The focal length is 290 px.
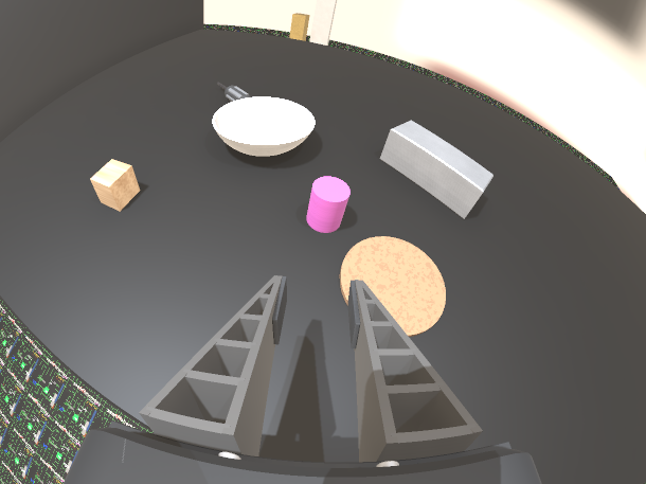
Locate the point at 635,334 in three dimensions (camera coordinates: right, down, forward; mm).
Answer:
(462, 132, 233)

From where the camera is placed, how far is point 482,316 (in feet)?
0.710

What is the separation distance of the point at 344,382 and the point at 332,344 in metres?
0.027

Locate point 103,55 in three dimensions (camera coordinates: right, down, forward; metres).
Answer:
(-0.462, -0.398, 0.402)

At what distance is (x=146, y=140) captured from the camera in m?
0.285

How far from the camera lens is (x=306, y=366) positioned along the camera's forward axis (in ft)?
0.564

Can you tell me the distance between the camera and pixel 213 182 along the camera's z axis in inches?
10.13

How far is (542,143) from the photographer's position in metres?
0.540

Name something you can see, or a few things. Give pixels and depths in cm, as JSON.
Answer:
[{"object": "block", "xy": [115, 184], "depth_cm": 20.2}, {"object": "cylinder", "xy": [327, 203], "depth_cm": 21.6}, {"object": "bowl", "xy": [263, 125], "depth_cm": 32.2}, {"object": "coaster", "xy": [397, 281], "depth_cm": 21.9}, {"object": "screwdriver", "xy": [234, 92], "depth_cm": 34.0}]

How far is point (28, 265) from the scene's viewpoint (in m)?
0.164

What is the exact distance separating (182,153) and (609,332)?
0.555 meters

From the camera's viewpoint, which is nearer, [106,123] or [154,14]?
[106,123]

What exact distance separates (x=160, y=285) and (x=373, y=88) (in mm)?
470

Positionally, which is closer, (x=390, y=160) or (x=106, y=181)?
(x=106, y=181)

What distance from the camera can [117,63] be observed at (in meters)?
0.449

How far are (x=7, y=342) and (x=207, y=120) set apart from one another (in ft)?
4.582

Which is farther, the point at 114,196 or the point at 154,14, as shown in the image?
the point at 154,14

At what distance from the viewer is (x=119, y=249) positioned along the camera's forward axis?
19.6 cm
